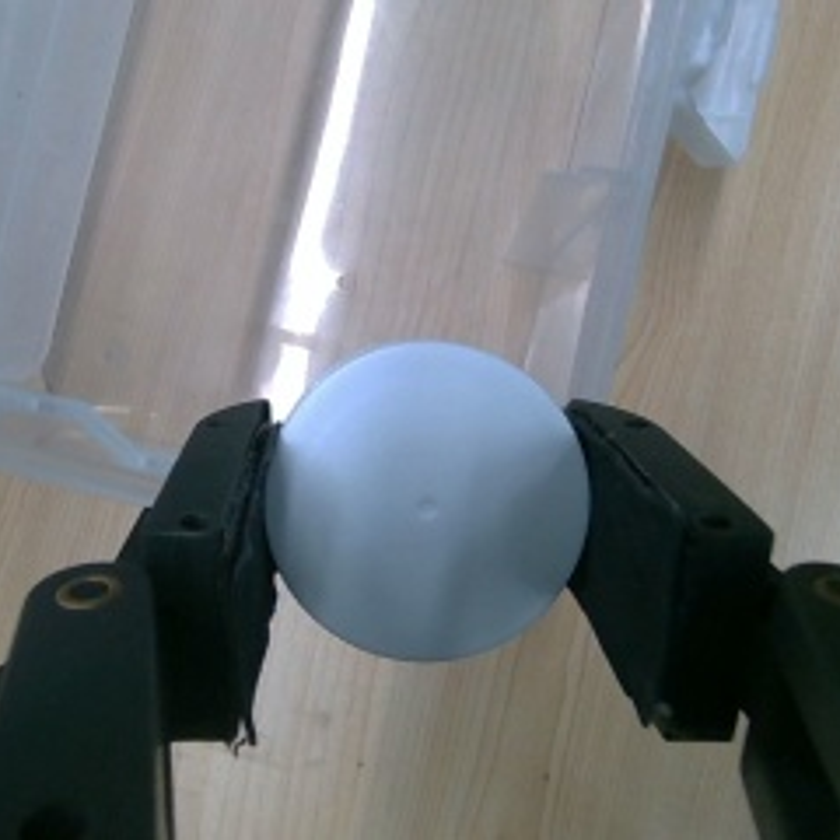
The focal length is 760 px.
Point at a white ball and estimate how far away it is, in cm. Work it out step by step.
Location: (428, 498)
Edges: (267, 502), (586, 502)
Size in pixels = 586 - 267 = 319 px
True size ≈ 3.6 cm
Distance from the camera = focal length * true size / size in pixels = 760 * 3.6 / 319 = 8.6 cm
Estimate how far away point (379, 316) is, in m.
0.272
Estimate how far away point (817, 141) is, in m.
0.261
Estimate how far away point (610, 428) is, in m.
0.089
